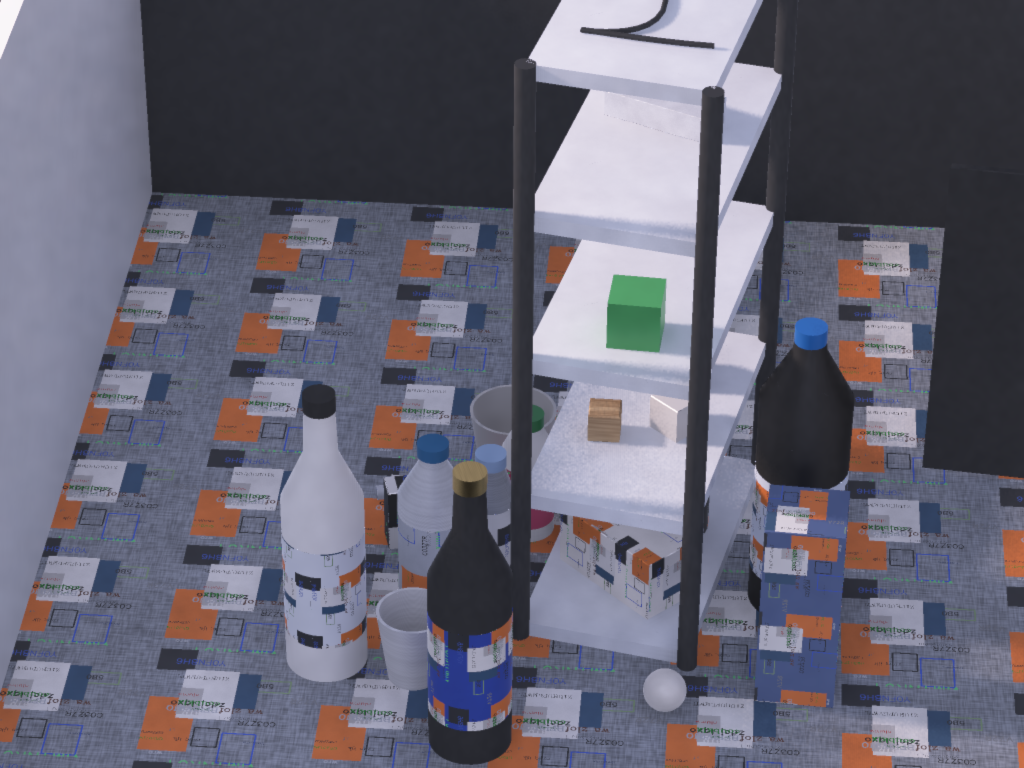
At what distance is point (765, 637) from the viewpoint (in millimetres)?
3110

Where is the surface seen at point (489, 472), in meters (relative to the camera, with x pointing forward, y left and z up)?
(3.227, 0.021, -0.084)

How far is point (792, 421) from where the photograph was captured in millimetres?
3118

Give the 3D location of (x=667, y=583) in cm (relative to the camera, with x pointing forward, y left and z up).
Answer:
(322.2, -14.7, -18.8)

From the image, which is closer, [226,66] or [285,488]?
[285,488]

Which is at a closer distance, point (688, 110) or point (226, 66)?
point (688, 110)

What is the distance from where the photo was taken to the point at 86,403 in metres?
3.527

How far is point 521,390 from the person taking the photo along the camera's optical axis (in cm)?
306.0

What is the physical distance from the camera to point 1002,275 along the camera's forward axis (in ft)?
10.183

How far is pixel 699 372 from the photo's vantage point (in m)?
2.994

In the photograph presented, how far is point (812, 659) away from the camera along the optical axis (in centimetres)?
311.8

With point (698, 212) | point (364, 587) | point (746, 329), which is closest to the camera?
point (698, 212)

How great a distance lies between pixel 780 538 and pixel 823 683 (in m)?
0.170

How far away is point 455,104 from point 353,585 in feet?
2.708

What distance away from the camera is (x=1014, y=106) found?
12.234ft

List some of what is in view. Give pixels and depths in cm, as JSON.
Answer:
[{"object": "box", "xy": [801, 595], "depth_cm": 307.7}, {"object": "block", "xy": [604, 420], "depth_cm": 318.9}]

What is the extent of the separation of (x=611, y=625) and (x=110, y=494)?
21.34 inches

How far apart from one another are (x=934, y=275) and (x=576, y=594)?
27.86 inches
